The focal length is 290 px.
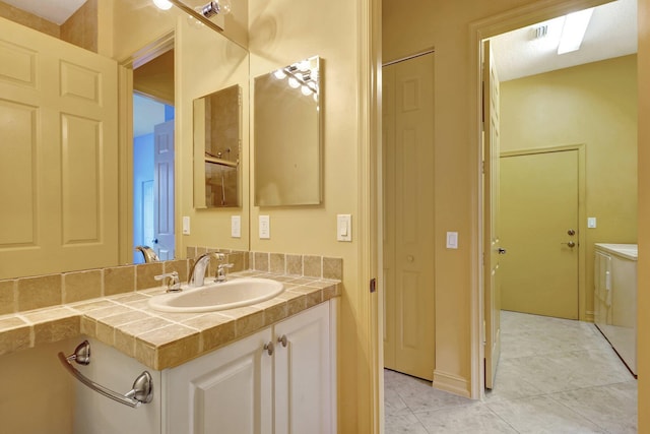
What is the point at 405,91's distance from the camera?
2.21m

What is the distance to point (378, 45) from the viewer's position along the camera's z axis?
1313mm

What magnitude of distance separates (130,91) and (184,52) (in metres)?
0.40

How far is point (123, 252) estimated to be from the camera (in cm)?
115

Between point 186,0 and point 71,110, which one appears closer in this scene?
point 71,110

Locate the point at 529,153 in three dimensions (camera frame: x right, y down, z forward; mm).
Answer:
(2586, -796, 3695)

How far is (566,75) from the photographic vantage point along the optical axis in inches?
137

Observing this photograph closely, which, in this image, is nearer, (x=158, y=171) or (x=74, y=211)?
(x=74, y=211)

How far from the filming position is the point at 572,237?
136 inches

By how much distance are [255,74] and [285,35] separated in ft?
0.85

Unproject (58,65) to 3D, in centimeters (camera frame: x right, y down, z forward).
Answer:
(-89, -51, 98)

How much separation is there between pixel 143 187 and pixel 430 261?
5.92 feet

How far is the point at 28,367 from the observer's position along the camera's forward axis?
2.97 feet

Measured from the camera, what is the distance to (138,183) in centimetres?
120

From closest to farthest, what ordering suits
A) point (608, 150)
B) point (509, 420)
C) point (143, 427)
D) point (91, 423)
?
1. point (143, 427)
2. point (91, 423)
3. point (509, 420)
4. point (608, 150)

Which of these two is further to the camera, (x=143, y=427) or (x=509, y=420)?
(x=509, y=420)

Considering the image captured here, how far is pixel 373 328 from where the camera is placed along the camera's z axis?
128 centimetres

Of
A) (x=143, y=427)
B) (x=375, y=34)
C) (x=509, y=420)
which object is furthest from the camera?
(x=509, y=420)

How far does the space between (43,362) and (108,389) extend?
33 cm

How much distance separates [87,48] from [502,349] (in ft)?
11.6

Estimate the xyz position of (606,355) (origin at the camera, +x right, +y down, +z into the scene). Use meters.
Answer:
(2.46, 1.21, 2.55)

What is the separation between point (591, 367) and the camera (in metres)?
2.34

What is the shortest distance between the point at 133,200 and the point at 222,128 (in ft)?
2.13
